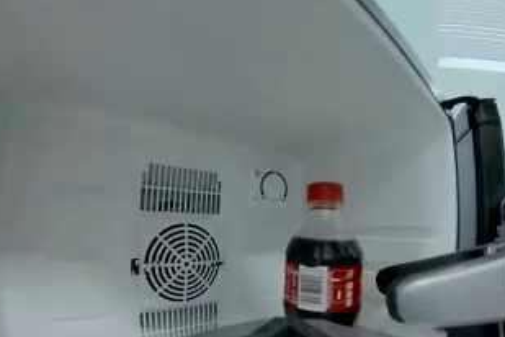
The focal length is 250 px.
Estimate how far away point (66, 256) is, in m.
0.16
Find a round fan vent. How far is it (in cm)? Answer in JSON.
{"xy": [185, 262], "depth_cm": 23.9}
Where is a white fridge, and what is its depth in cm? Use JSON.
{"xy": [90, 84], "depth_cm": 14.1}
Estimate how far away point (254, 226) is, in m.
0.31
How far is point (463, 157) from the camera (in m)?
0.23
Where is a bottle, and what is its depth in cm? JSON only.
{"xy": [324, 265], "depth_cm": 16.6}
